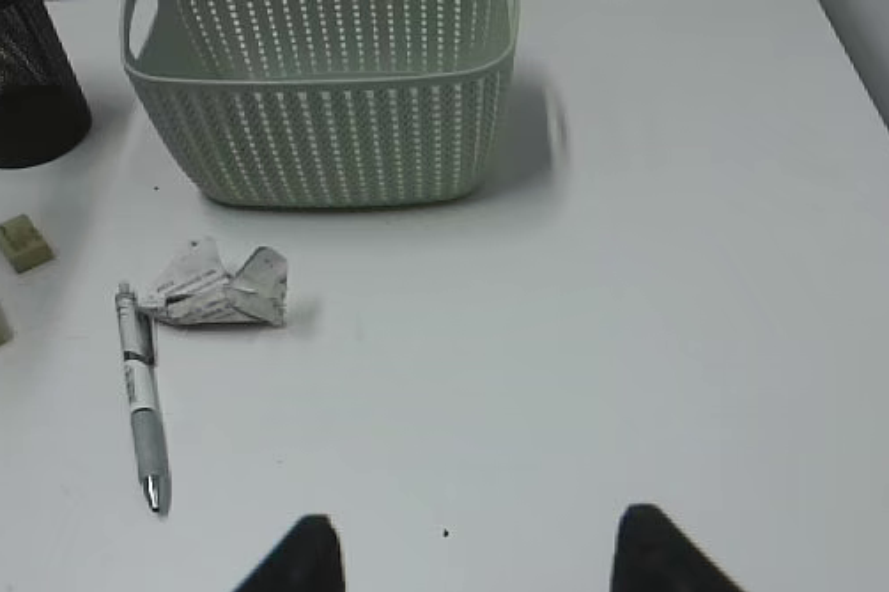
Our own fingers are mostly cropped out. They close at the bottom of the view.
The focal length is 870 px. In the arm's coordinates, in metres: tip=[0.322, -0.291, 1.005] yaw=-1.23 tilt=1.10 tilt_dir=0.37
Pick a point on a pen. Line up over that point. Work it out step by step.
Pen: at (139, 399)
Spot straight below the gripper: below the picture
Gap right in the picture: about -0.172 m
Gap up in the picture: about 0.207 m
Picture right, in the arm's axes = (cos(yaw), sin(yaw)) = (cos(-1.23), sin(-1.23)) = (0.334, -0.942)
Picture up, in the arm's axes = (-sin(yaw), cos(yaw)) = (0.942, 0.334)
Move = gap right * picture right + gap up * picture up = -0.172 * (0.334, -0.942) + 0.207 * (0.942, 0.334) = (0.138, 0.231) m
New position = tip + move = (0.322, -0.291) + (0.138, 0.231) = (0.460, -0.060) m
Distance to move = sqrt(0.138^2 + 0.231^2) = 0.269 m
Already lined up (within 0.02 m)? 0.269 >= 0.02, so no
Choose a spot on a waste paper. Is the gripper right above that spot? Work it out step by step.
Waste paper: at (220, 288)
Spot straight below the gripper: below the picture
Gap right in the picture: about -0.139 m
Gap up in the picture: about 0.267 m
Picture right, in the arm's axes = (cos(yaw), sin(yaw)) = (cos(-1.23), sin(-1.23)) = (0.334, -0.942)
Picture up, in the arm's axes = (-sin(yaw), cos(yaw)) = (0.942, 0.334)
Move = gap right * picture right + gap up * picture up = -0.139 * (0.334, -0.942) + 0.267 * (0.942, 0.334) = (0.205, 0.220) m
New position = tip + move = (0.322, -0.291) + (0.205, 0.220) = (0.527, -0.071) m
Distance to move = sqrt(0.205^2 + 0.220^2) = 0.301 m
Lined up (within 0.02 m)? 0.301 >= 0.02, so no
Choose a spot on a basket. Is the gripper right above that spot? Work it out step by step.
Basket: at (321, 98)
Spot straight below the gripper: below the picture
Gap right in the picture: about -0.079 m
Gap up in the picture: about 0.330 m
Picture right, in the arm's axes = (cos(yaw), sin(yaw)) = (cos(-1.23), sin(-1.23)) = (0.334, -0.942)
Picture up, in the arm's axes = (-sin(yaw), cos(yaw)) = (0.942, 0.334)
Move = gap right * picture right + gap up * picture up = -0.079 * (0.334, -0.942) + 0.330 * (0.942, 0.334) = (0.284, 0.185) m
New position = tip + move = (0.322, -0.291) + (0.284, 0.185) = (0.606, -0.106) m
Distance to move = sqrt(0.284^2 + 0.185^2) = 0.339 m
Lined up (within 0.02 m)? 0.339 >= 0.02, so no
